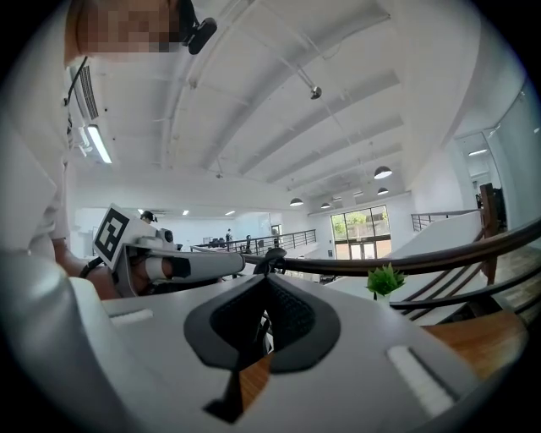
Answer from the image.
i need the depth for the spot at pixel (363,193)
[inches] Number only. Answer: 218.9
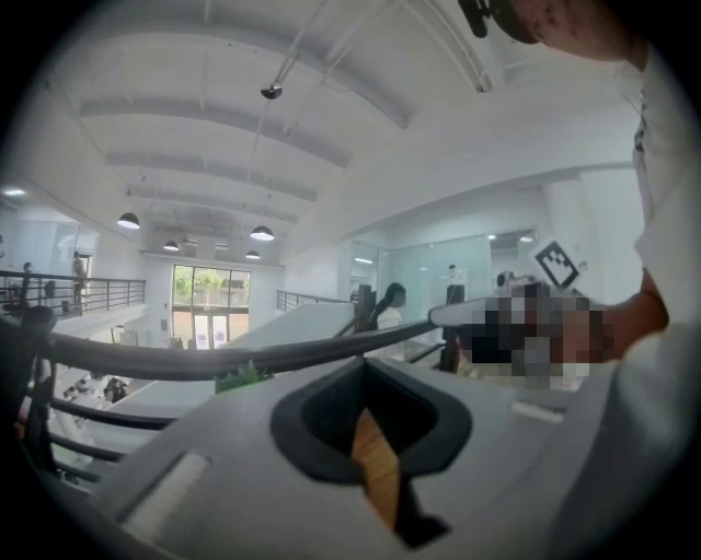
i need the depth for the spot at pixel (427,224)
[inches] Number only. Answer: 148.0
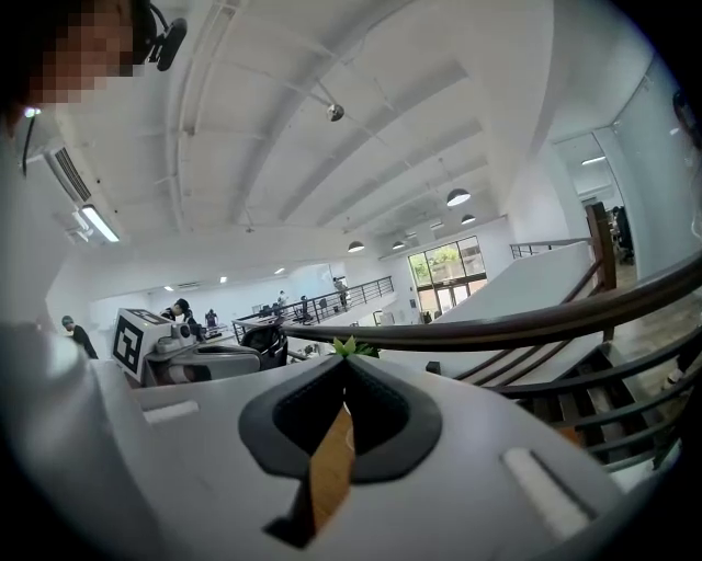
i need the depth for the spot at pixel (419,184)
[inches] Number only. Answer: 180.8
